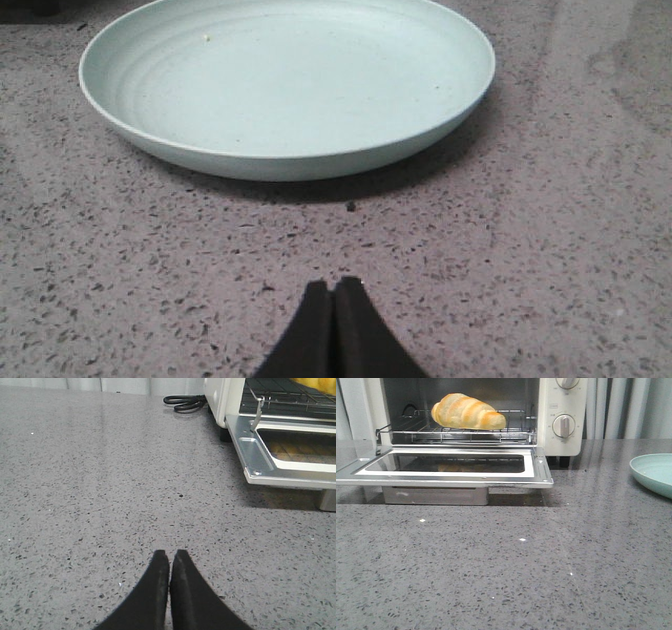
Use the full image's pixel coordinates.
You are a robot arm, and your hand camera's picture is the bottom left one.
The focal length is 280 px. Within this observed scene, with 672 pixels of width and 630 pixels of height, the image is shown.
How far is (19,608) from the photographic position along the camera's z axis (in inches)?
6.48

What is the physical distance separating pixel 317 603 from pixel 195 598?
0.440 ft

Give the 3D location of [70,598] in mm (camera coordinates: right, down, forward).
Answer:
(-58, 56, 171)

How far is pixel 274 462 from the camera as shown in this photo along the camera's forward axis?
0.26 meters

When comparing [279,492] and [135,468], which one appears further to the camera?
[135,468]

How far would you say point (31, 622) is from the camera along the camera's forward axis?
0.16 m

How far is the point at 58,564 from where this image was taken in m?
0.19

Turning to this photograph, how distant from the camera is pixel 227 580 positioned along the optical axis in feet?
0.61

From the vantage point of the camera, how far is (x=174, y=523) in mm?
235

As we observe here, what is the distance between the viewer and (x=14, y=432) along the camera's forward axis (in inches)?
14.99

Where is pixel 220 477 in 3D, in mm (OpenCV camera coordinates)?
(58, -30, 306)

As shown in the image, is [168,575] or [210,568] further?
[210,568]

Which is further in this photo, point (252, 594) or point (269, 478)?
point (269, 478)

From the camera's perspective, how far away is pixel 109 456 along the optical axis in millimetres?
337

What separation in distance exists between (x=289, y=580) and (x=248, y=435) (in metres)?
0.17

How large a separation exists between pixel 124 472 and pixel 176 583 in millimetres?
228

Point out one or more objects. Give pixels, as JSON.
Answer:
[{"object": "black power cord", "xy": [185, 401]}]

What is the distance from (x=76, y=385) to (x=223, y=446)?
1.294 ft
